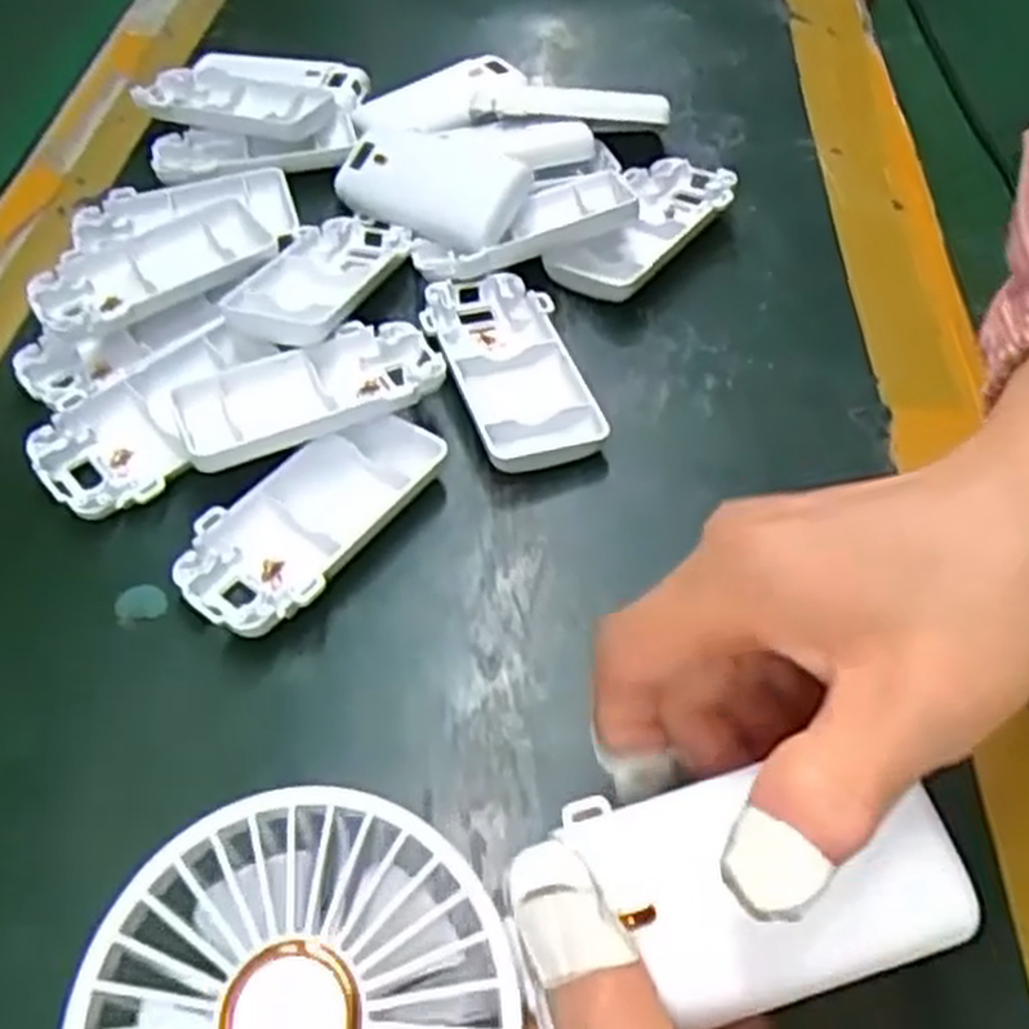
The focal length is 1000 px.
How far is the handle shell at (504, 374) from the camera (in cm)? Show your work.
Edges: (467, 283), (553, 468)
Real span: about 7.8 cm
Span in the image = sqrt((553 - 467)^2 + (468 - 283)^2) = 204 px
Depth = focal length * real span / span in the image = 1000 * 7.8 / 204 = 38.2 cm
